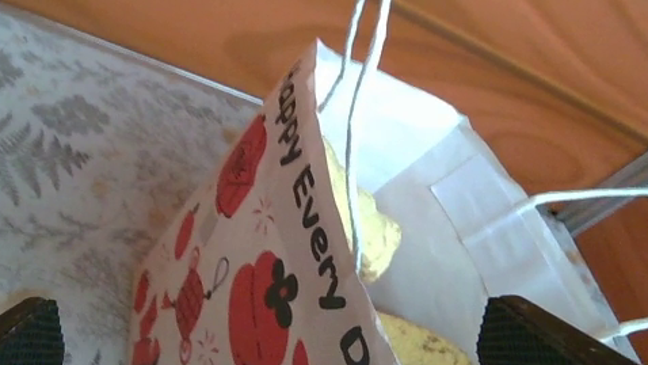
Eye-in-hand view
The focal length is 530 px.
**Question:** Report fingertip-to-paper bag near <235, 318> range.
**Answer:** My estimate: 17.0 cm.

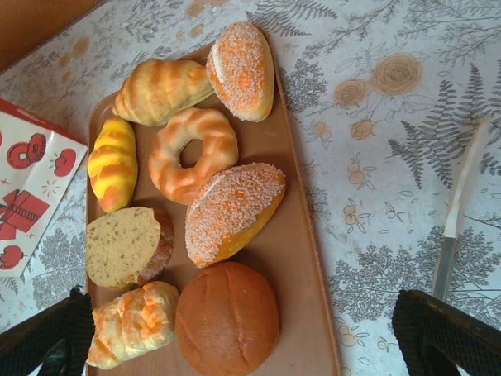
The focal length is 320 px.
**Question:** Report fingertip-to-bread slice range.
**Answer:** My estimate: 27.2 cm.

